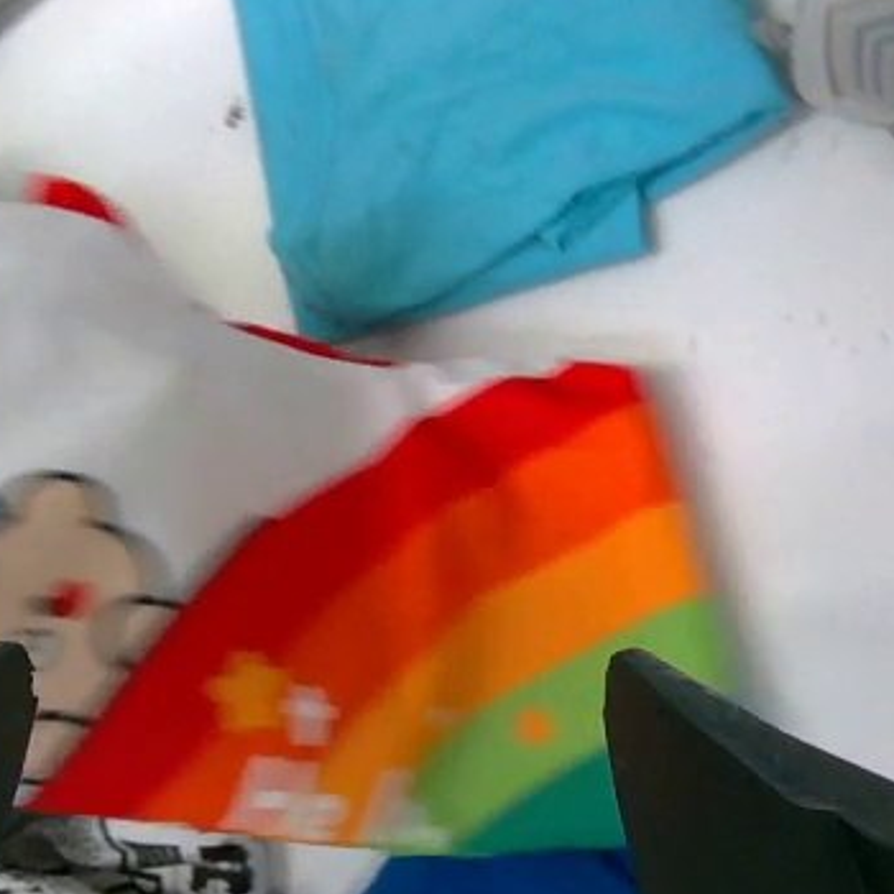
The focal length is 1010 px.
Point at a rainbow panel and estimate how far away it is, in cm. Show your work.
Location: (458, 629)
Endpoints: (362, 467), (392, 852)
Apparent size = √((392 - 362)² + (852 - 467)²) = 386 px
Real size ≈ 13.7 cm
Distance = focal length · real size / apparent size = 1010 · 13.7 / 386 = 35.8 cm
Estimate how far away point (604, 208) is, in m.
0.397
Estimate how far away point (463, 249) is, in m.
0.425
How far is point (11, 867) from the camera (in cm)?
52.1
